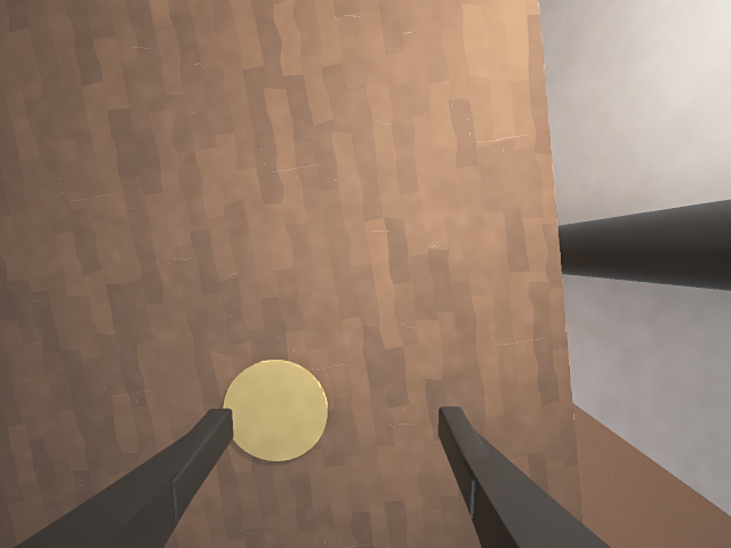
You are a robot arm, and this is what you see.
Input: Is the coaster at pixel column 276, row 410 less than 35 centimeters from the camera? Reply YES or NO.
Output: YES
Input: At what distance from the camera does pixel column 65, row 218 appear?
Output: 24.0 centimeters or so.
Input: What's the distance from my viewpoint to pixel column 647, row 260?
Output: Roughly 30.0 centimeters.
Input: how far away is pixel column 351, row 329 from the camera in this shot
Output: Somewhere near 24.6 centimeters.
